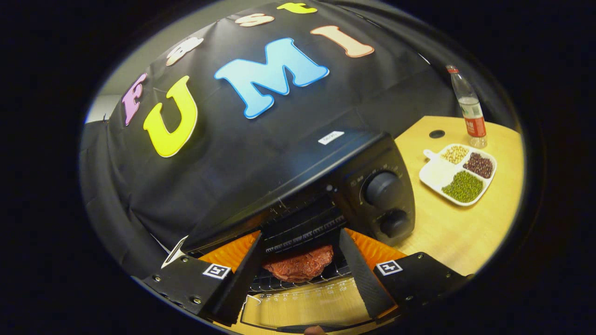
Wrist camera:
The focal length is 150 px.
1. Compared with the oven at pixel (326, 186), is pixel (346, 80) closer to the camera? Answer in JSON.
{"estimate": false}
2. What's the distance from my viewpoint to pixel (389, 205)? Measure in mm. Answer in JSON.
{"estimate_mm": 116}
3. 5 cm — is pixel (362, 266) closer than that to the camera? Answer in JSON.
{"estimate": false}
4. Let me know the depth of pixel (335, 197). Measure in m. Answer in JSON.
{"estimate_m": 0.127}
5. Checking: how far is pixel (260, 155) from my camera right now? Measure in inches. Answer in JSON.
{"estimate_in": 17.9}
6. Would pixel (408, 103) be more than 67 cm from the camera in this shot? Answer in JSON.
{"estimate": false}
